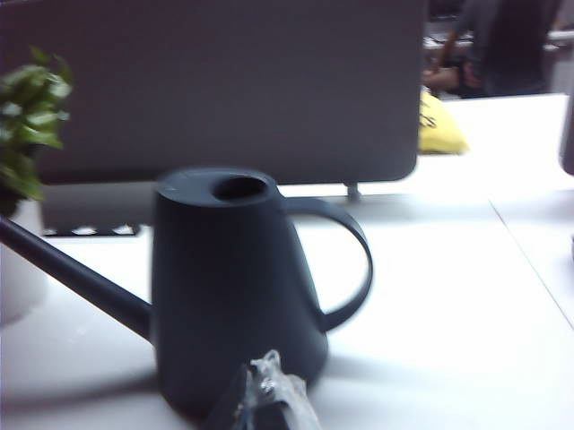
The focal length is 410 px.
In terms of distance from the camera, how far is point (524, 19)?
98.73 inches

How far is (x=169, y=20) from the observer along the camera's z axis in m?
0.597

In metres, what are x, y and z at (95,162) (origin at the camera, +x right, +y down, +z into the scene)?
(-0.343, -0.090, 0.715)

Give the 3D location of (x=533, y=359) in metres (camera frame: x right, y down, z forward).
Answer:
(0.196, 0.119, 0.333)

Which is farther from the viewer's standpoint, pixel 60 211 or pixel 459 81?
pixel 459 81

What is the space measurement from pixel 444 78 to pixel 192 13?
2940 millimetres

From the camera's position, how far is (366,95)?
595 mm

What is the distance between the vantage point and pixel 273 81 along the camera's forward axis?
60.9 cm

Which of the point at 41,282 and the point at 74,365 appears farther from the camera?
the point at 41,282

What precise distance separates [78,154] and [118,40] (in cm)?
21.5

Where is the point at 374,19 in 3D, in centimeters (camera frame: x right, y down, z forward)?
(11.1, -26.2, 55.2)

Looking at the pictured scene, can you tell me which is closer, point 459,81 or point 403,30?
point 403,30

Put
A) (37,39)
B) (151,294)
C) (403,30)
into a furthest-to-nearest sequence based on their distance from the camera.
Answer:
1. (37,39)
2. (403,30)
3. (151,294)

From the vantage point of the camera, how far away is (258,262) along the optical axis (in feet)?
0.912

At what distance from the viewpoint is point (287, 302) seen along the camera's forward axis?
29.6 cm

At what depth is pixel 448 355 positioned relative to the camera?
34.7cm

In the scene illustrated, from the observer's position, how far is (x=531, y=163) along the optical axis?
732 millimetres

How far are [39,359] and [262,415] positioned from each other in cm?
40.4

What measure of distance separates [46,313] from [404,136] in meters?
0.523

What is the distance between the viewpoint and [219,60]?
23.97 inches

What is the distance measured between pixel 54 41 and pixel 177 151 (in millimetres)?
247

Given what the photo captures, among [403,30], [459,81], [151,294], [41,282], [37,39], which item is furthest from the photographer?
[459,81]

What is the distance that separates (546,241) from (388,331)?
0.257 m
